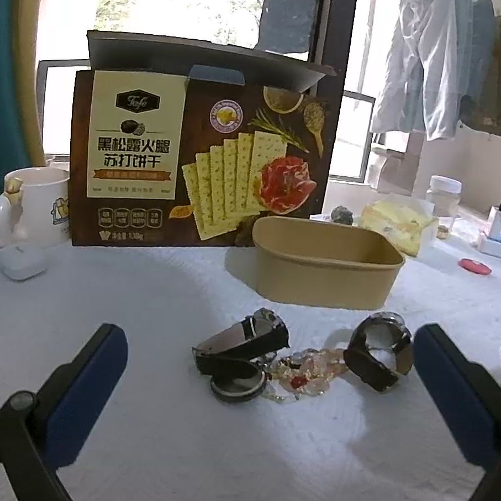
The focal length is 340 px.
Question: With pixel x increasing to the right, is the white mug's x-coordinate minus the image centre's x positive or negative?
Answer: Negative

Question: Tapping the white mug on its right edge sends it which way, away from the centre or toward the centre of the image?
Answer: Away from the centre

